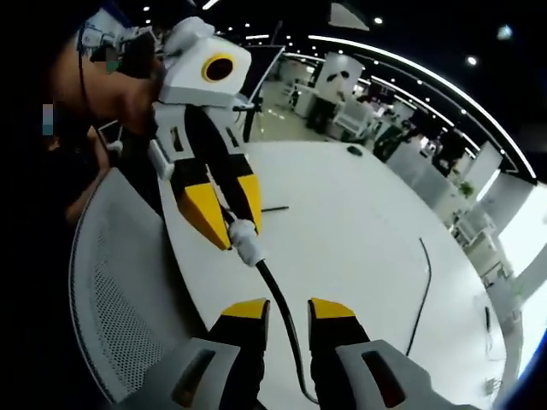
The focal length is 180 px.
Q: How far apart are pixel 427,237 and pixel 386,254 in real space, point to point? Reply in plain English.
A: Taking depth into account, pixel 427,237 and pixel 386,254 are 14.6 inches apart.
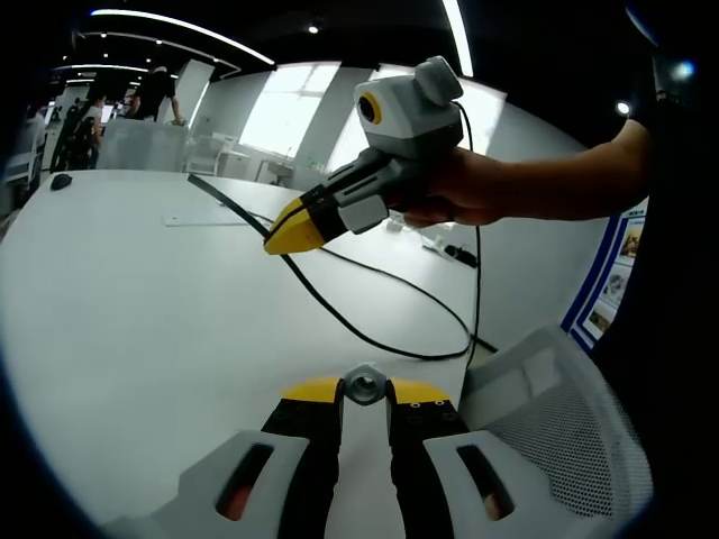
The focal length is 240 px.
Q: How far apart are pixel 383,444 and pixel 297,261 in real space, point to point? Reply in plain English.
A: Taking depth into account, pixel 383,444 and pixel 297,261 are 15.1 inches apart.
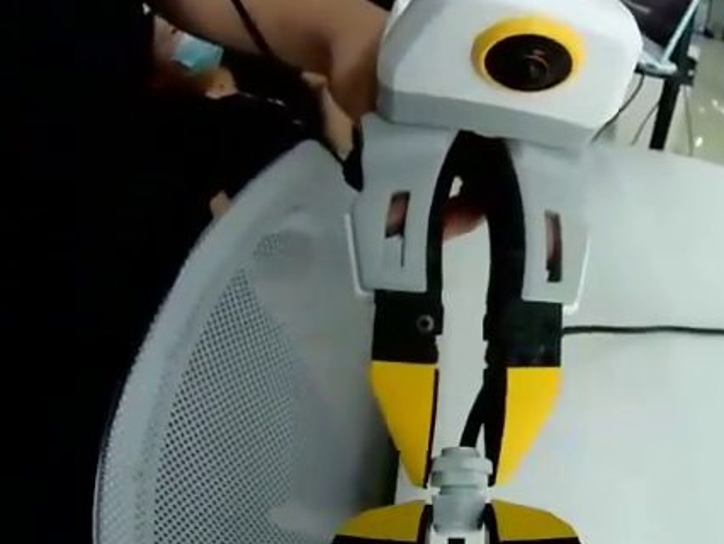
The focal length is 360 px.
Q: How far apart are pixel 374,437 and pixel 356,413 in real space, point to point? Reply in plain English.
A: Taking depth into account, pixel 374,437 and pixel 356,413 are 1.0 inches apart.
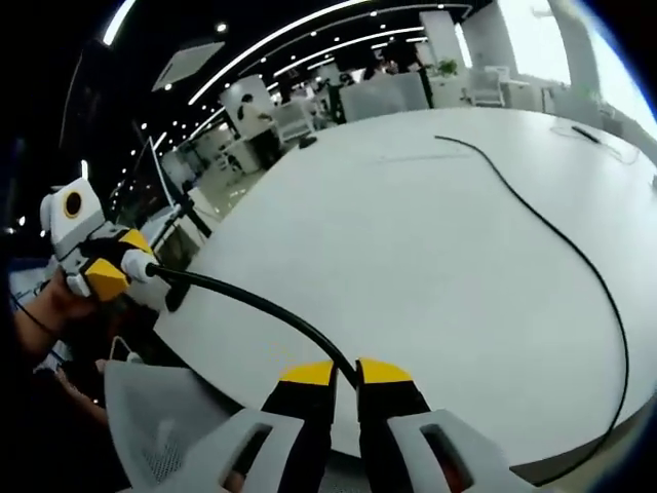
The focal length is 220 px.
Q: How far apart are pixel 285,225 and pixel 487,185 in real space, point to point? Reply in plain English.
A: Taking depth into account, pixel 285,225 and pixel 487,185 are 16.8 inches apart.
